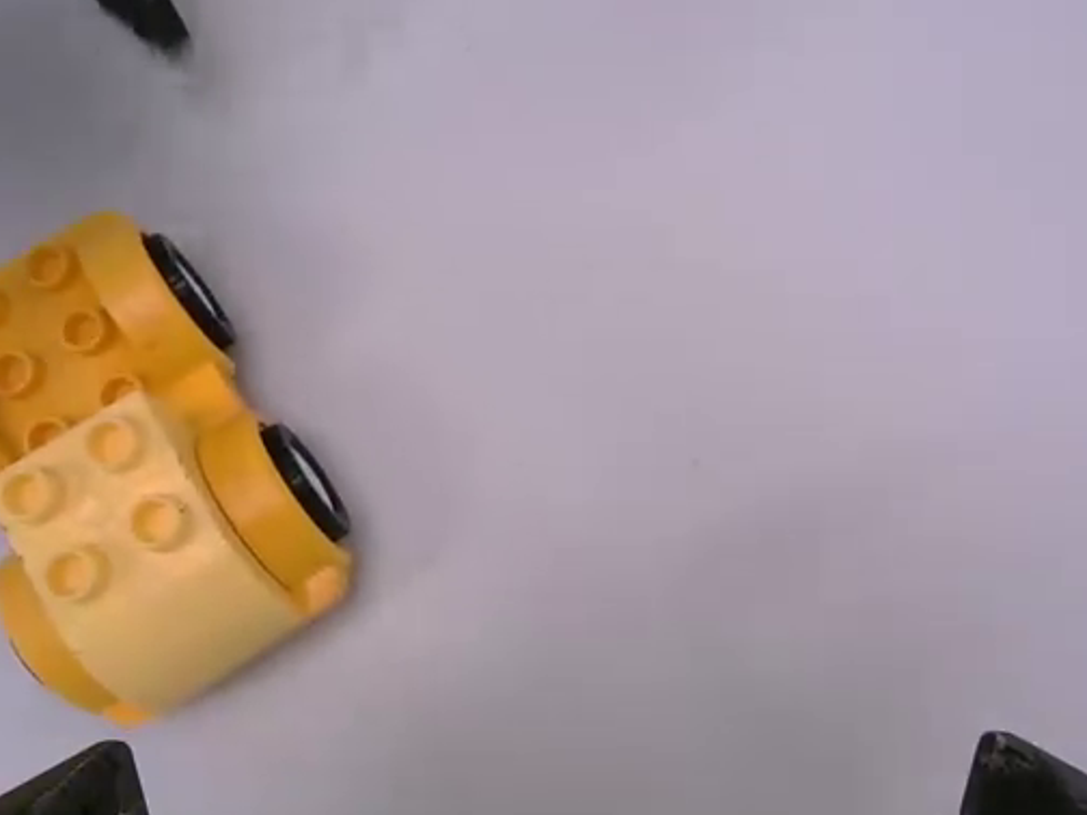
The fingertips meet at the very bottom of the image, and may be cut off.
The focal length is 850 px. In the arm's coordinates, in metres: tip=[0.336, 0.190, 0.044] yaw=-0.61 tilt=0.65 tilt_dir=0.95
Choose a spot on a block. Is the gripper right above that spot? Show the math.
Block: pixel (126, 531)
Where the gripper would land: (556, 720)
Offset right in the picture ≈ -0.072 m
Offset up in the picture ≈ 0.035 m
Picture right, in the arm's axes = (cos(yaw), sin(yaw)) = (cos(-0.61), sin(-0.61)) = (0.820, -0.573)
Picture up, in the arm's axes = (-sin(yaw), cos(yaw)) = (0.573, 0.820)
Move = offset right × picture right + offset up × picture up = -0.072 × (0.820, -0.573) + 0.035 × (0.573, 0.820) = (-0.039, 0.070) m
Target = tip + move = (0.336, 0.190) + (-0.039, 0.070) = (0.297, 0.260) m
Distance to move = √((-0.039)² + 0.070²) = 0.080 m
Lined up (within 0.02 m)? 0.080 ≥ 0.02, so no
